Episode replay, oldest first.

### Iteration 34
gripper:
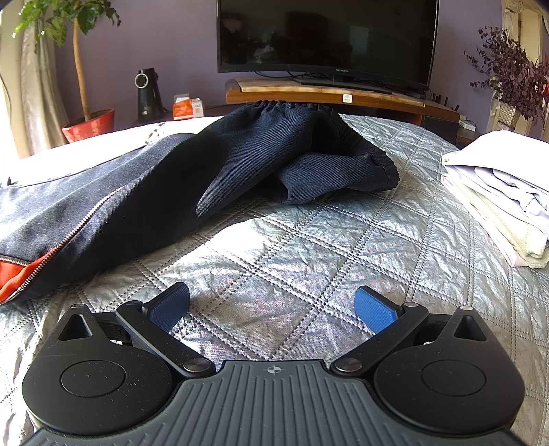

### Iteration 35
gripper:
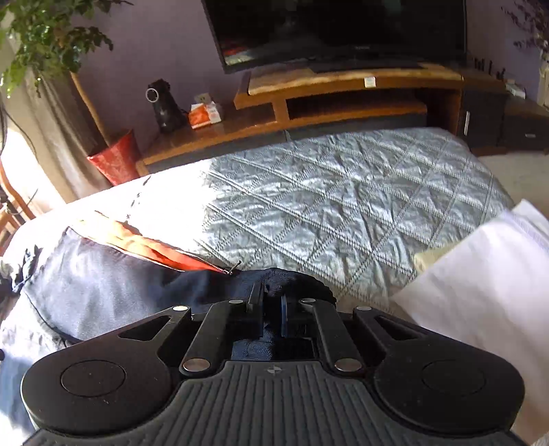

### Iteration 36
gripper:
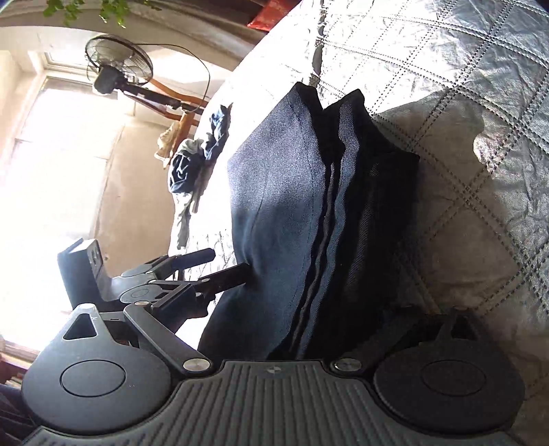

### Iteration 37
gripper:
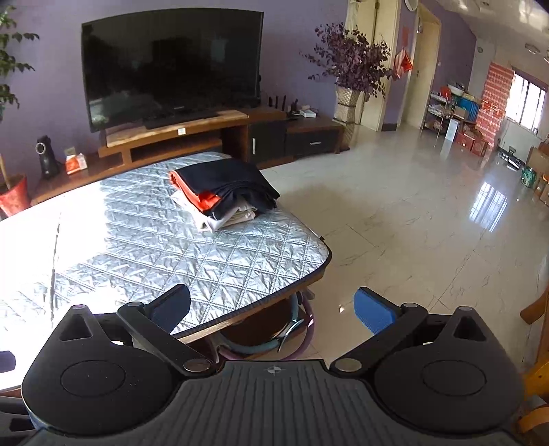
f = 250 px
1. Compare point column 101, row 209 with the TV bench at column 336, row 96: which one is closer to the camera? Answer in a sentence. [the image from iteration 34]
I'd say point column 101, row 209.
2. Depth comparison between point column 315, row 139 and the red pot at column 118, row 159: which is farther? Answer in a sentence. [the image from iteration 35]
The red pot at column 118, row 159 is further.
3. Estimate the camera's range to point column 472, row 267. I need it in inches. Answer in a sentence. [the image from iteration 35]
I'd estimate 5.0 inches.
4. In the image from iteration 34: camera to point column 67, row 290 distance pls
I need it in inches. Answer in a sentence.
It's 5.0 inches away.
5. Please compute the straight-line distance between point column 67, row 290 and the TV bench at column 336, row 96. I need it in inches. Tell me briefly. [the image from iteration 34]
About 39.9 inches.
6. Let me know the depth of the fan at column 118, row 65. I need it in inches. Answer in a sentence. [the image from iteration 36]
Its depth is about 33.6 inches.
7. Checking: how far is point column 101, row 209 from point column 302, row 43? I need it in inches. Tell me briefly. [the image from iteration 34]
approx 41.8 inches
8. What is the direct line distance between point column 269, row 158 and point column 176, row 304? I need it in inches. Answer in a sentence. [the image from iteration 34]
I get 5.6 inches.
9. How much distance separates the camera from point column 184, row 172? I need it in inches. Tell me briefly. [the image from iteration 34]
Approximately 7.5 inches.
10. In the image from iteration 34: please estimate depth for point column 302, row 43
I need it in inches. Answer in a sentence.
It's 33.7 inches away.
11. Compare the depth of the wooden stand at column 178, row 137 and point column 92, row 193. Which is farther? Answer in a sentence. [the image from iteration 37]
I'd go with the wooden stand at column 178, row 137.
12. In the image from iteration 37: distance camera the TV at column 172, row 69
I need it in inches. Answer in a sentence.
That's 44.5 inches.
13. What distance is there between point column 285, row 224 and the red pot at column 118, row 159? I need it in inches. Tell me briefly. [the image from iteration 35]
roughly 38.3 inches
